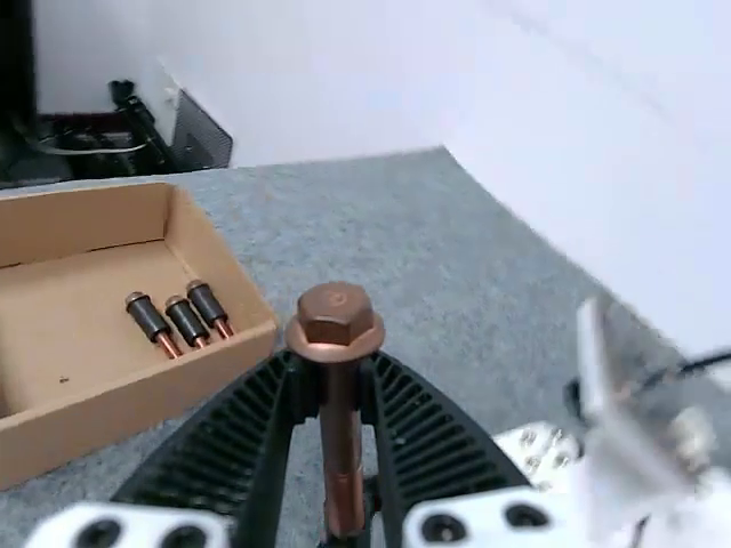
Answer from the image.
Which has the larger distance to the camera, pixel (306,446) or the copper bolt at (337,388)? Pixel (306,446).
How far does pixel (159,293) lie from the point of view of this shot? 482 mm.
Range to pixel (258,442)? 97 mm.
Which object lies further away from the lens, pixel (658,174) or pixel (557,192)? Pixel (557,192).
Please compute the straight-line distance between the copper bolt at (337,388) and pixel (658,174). 601 mm.
